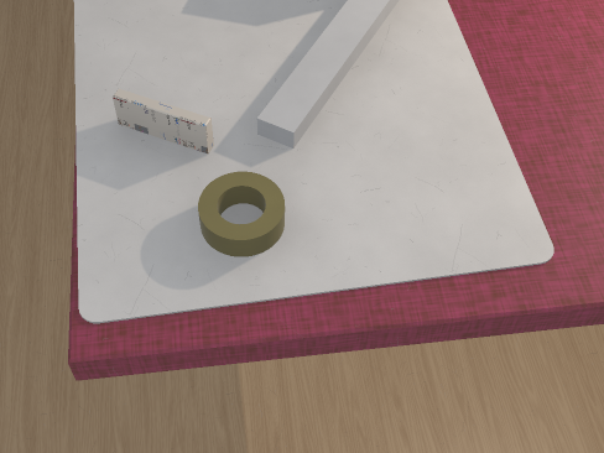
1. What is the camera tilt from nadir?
about 37°
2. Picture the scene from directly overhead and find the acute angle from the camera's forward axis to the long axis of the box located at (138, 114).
about 69°
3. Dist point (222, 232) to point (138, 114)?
about 122 millimetres
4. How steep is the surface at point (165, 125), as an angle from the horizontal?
about 90°
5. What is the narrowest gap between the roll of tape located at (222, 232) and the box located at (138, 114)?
about 37 millimetres
